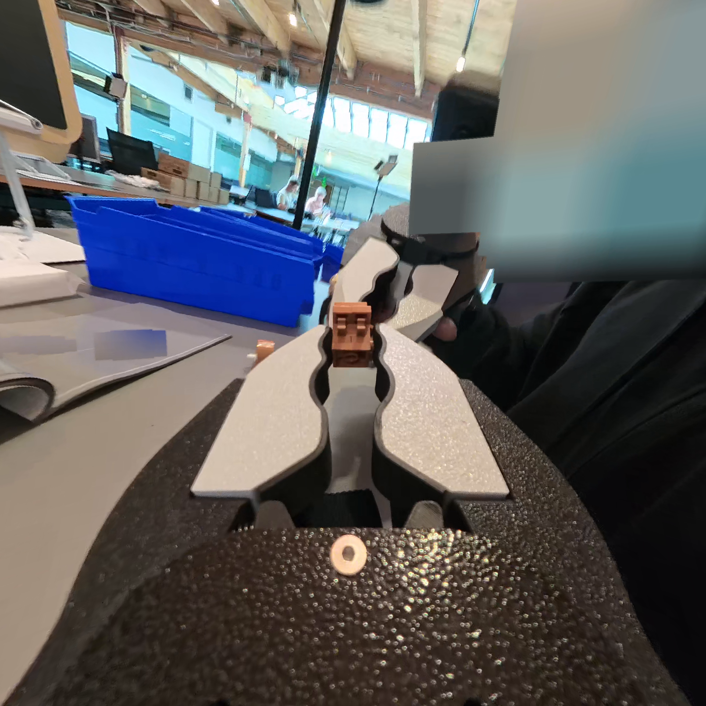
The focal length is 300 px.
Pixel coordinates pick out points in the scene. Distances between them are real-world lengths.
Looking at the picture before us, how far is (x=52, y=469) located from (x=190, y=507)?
17.7 cm

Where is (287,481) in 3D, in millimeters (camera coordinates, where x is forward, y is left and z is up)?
(66, 15, -29)

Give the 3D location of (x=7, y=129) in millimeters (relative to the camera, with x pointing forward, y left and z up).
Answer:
(404, 471, 304)

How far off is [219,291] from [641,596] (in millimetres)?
458

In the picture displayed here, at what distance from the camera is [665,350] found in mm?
198

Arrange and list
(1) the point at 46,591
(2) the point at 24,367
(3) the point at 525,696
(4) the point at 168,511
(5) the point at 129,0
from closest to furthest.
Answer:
(3) the point at 525,696
(4) the point at 168,511
(1) the point at 46,591
(2) the point at 24,367
(5) the point at 129,0

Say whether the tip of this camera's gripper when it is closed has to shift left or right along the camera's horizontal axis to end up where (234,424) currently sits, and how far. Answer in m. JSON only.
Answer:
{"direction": "left", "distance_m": 0.031}

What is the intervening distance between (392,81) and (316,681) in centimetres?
665.0

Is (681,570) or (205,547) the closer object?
(205,547)

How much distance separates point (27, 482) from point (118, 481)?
0.133 feet

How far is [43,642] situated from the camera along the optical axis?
11.1cm

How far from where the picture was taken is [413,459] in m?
0.069

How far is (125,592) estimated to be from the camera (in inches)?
1.89

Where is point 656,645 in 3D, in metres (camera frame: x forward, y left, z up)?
(0.136, -0.139, -0.134)

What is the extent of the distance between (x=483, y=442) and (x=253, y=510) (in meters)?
0.055

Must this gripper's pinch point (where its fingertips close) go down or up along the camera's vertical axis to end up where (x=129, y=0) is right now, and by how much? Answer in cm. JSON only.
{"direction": "up", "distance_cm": 564.3}

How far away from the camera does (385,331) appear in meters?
0.118

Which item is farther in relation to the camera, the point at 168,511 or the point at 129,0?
the point at 129,0

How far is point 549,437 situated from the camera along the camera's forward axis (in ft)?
0.809

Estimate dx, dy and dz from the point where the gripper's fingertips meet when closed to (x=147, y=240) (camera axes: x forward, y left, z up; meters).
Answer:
(0.214, 0.247, 0.125)

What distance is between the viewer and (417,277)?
0.627ft

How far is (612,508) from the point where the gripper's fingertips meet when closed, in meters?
0.178

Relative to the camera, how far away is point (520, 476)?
2.57 inches

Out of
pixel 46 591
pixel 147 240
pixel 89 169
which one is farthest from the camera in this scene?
pixel 89 169

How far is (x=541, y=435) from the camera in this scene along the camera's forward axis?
0.258 meters

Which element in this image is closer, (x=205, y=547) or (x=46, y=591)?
(x=205, y=547)

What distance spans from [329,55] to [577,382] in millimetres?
1751
